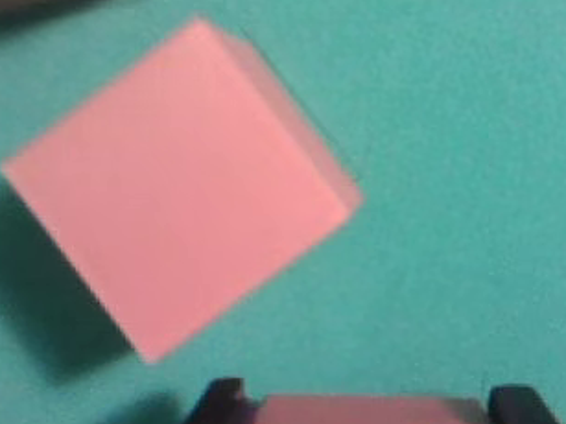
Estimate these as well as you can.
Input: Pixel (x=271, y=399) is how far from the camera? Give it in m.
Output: 0.128 m.
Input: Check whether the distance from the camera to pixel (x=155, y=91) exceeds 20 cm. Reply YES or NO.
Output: NO
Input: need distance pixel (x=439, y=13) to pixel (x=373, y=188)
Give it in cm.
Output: About 2.8 cm, straight-line.
